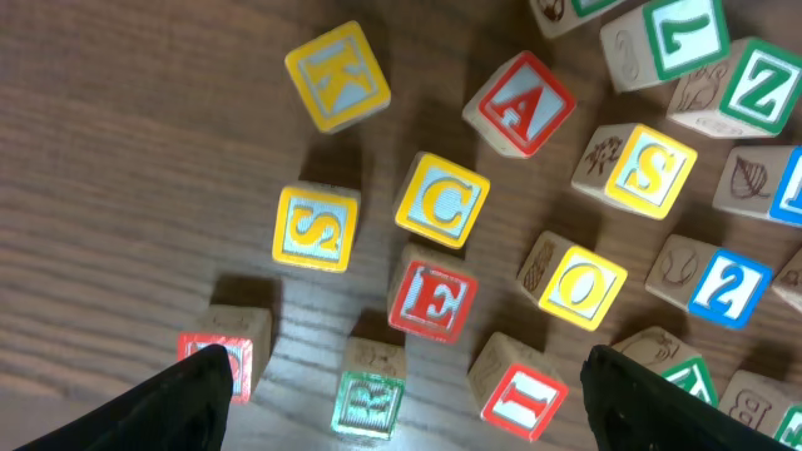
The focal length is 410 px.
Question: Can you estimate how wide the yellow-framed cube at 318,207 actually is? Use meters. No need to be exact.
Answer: 0.03 meters

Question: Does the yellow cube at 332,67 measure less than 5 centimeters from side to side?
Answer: yes

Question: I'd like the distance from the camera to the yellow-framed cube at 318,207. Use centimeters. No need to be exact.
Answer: 16 centimeters

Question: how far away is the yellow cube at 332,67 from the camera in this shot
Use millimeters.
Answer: 146 millimeters

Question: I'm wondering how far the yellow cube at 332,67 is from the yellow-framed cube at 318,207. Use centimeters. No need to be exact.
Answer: 5 centimeters

